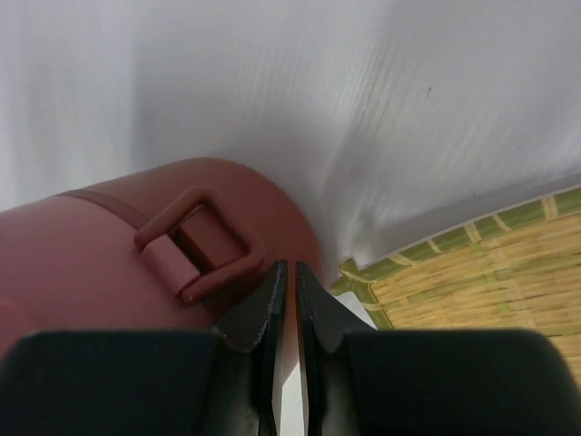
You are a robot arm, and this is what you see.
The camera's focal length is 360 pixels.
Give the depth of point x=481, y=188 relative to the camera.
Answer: 15.7 centimeters
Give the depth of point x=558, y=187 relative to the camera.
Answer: 14.3 centimeters
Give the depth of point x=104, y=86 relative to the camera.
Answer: 24.8 centimeters
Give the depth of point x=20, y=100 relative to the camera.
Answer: 30.1 centimeters
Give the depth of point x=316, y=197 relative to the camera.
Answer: 19.9 centimeters
